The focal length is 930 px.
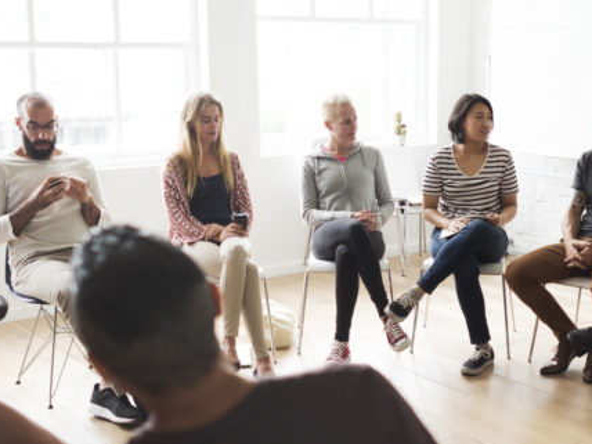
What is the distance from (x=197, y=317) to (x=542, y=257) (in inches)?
117

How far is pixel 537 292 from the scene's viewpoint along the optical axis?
3818 mm

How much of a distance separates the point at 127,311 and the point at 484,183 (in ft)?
10.9

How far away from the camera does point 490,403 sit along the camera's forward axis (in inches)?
140

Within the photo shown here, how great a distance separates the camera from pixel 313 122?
6204 mm

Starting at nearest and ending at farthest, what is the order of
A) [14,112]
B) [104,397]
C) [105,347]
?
[105,347]
[104,397]
[14,112]

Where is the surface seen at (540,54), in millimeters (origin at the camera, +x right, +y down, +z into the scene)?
(1561, -1074, 5868)

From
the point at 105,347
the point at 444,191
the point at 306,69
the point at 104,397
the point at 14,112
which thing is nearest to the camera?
the point at 105,347

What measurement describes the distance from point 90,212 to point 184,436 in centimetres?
287

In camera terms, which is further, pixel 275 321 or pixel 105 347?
pixel 275 321

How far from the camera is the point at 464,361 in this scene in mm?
4079

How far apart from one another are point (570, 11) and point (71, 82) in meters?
3.00

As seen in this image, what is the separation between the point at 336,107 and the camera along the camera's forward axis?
4.37 metres

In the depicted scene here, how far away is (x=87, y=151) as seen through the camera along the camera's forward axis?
534 cm

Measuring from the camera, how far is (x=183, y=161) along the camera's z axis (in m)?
4.11

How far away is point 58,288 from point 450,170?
179cm

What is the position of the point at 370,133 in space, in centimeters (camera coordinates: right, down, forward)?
(51, -61, 647)

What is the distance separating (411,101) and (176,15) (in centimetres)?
189

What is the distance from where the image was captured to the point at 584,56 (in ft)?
18.3

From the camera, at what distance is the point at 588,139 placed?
5.58 meters

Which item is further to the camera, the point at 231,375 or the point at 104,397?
the point at 104,397

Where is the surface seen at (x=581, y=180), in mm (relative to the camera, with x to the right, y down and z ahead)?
(1252, -183, 4007)

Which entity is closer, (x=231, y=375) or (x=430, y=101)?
(x=231, y=375)
